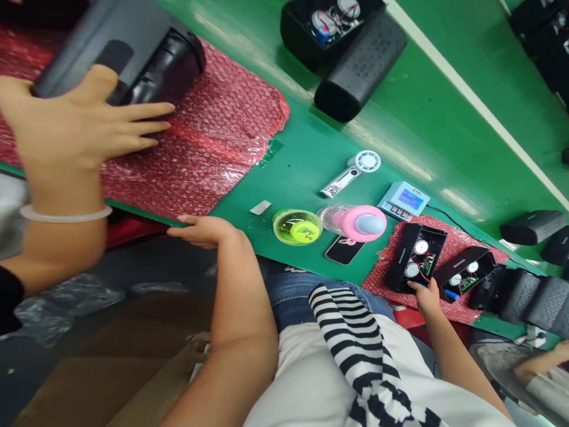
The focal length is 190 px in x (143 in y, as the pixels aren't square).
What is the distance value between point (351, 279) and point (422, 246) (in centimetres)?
21.8

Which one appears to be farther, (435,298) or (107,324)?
(107,324)

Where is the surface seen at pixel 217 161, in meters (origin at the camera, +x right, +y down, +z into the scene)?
(-0.113, -0.125, 0.394)

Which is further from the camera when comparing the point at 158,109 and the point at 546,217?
the point at 546,217

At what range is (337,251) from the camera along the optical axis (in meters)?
0.423

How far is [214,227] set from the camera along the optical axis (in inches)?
14.11

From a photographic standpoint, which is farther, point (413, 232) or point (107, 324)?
point (107, 324)

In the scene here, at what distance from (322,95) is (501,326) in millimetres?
1241

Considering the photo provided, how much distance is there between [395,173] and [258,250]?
16.19 inches

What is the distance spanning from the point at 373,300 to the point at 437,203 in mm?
399

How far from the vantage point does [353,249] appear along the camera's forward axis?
429 mm

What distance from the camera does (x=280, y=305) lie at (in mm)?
349

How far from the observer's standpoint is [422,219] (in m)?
0.441

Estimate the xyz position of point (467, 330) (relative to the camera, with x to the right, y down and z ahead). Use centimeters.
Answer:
(125.7, 111.2, 98.8)

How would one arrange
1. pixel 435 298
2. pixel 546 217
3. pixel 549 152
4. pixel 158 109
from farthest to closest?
pixel 549 152 → pixel 546 217 → pixel 435 298 → pixel 158 109

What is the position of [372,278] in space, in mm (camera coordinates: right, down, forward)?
(227, 231, 447)

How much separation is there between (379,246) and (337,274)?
0.141 m

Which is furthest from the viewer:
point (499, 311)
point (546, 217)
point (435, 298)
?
point (499, 311)

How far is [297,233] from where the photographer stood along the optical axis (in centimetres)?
20.8

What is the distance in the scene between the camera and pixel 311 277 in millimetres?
412

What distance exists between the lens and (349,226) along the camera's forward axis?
0.852 feet

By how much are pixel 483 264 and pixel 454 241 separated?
0.385 ft

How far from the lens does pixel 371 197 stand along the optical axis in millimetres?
430
